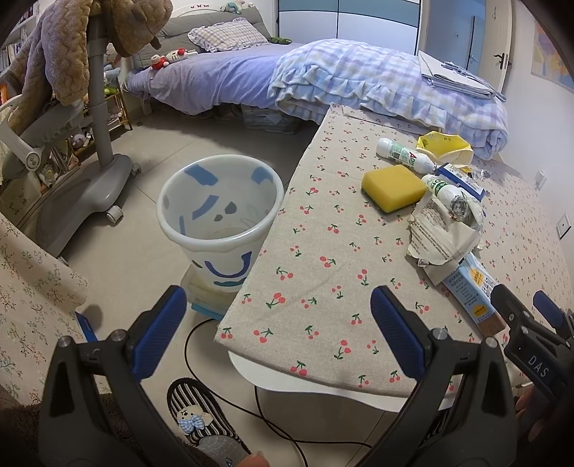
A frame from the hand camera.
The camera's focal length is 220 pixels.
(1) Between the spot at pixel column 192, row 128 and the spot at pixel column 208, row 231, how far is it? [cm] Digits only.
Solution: 95.5
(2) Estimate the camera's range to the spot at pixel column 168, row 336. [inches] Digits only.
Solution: 3.1
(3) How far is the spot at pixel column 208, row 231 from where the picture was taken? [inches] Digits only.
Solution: 17.5
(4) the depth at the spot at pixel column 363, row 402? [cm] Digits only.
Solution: 13.1
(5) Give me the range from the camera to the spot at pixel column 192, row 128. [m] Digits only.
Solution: 1.121
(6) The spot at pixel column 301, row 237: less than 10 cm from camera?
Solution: no
